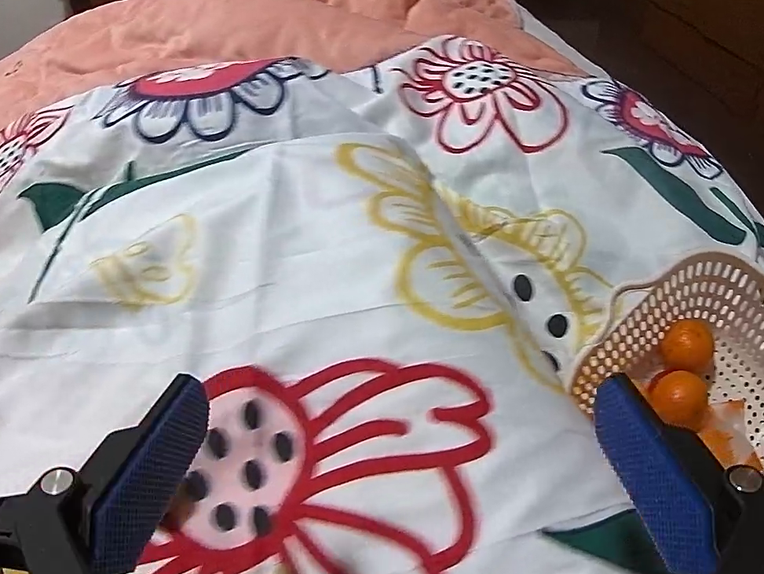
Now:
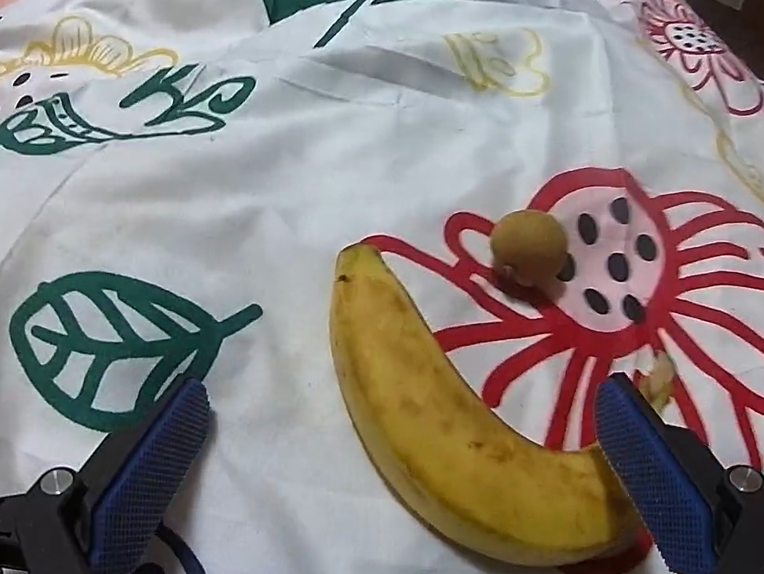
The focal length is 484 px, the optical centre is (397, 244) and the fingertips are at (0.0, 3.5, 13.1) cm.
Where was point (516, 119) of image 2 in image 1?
[166, 331]
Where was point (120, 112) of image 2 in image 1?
out of view
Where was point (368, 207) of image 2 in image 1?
[39, 466]
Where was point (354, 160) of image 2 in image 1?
[34, 422]
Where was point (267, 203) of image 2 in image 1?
out of view
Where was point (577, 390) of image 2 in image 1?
out of view
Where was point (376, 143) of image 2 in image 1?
[46, 404]
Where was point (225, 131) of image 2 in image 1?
out of view
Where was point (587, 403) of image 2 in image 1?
out of view
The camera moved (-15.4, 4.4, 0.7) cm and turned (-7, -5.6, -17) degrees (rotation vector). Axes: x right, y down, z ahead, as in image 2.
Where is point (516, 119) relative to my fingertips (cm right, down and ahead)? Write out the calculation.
Same point in image 1: (166, 331)
Lens distortion: too large to triangulate
Depth ≈ 21.9 cm
Right of the camera ≈ 5.6 cm
Down from the camera ≈ -5.9 cm
Offset = (right, down, depth) - fingertips = (5.6, -5.9, 21.9) - (0.0, 3.5, 13.1) = (5.6, -9.4, 8.8) cm
Between the fingers? no
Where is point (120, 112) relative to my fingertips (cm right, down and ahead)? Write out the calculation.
Same point in image 1: out of view, so can't triangulate
Depth ≈ 17.5 cm
Right of the camera ≈ -11.7 cm
Down from the camera ≈ -5.6 cm
Offset = (right, down, depth) - fingertips = (-11.7, -5.6, 17.5) - (0.0, 3.5, 13.1) = (-11.7, -9.1, 4.4) cm
Between the fingers? no
